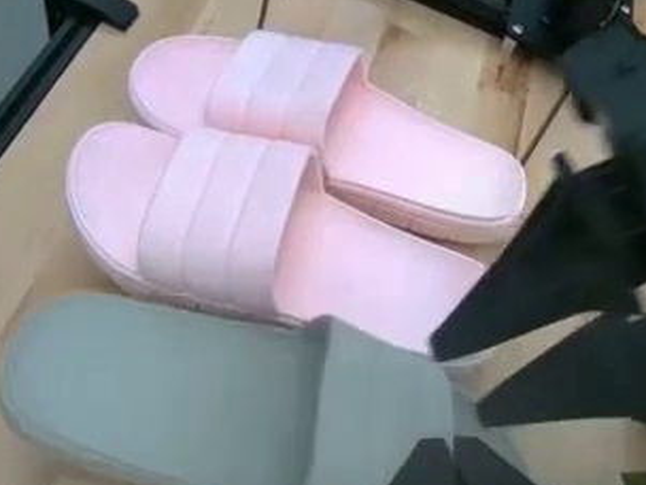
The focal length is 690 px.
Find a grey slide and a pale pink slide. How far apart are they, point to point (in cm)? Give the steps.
Grey slide: pixel (258, 420), depth ~ 32.1 cm
Pale pink slide: pixel (273, 84), depth ~ 39.4 cm
Gap in the image plane ~ 18.5 cm
Depth gap = 39.4 - 32.1 = 7.3 cm
Straight-line distance = sqrt(gap in the image plane**2 + depth gap**2) = sqrt(18.5**2 + 7.3**2) = 19.9 cm
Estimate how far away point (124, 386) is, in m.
0.315
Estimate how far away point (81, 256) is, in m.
0.420
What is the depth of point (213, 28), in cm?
54.3
